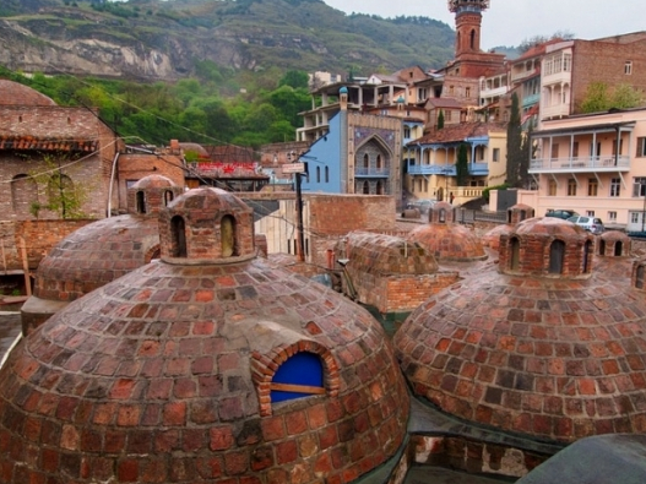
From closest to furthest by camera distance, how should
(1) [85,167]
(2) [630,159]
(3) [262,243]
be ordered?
1. (3) [262,243]
2. (1) [85,167]
3. (2) [630,159]

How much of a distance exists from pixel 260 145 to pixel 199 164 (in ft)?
99.1

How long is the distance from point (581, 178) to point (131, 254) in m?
39.5

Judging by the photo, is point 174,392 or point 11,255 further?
point 11,255

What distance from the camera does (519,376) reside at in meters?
8.54

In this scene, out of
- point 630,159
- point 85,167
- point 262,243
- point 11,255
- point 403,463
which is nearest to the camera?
point 403,463

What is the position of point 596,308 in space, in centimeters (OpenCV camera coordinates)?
(514, 124, 914)

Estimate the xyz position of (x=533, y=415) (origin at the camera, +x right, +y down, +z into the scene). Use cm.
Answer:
(356, 293, 823)

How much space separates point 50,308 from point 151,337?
10.3 meters

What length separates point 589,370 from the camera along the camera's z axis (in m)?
8.37

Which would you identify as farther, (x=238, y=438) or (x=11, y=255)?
(x=11, y=255)

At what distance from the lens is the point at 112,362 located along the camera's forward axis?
6.94m

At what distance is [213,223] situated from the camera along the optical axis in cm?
841

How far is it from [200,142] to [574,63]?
175 feet

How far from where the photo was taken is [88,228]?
1735 cm

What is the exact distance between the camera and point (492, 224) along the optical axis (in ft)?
129

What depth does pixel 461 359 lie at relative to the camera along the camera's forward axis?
918 cm

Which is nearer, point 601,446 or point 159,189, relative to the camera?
point 601,446

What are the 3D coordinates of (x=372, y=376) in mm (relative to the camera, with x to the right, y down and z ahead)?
(778, 2126, 7785)

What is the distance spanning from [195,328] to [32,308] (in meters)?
11.1

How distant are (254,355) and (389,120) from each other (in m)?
50.3

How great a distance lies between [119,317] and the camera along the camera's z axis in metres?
7.54

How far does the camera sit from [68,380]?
6908 mm
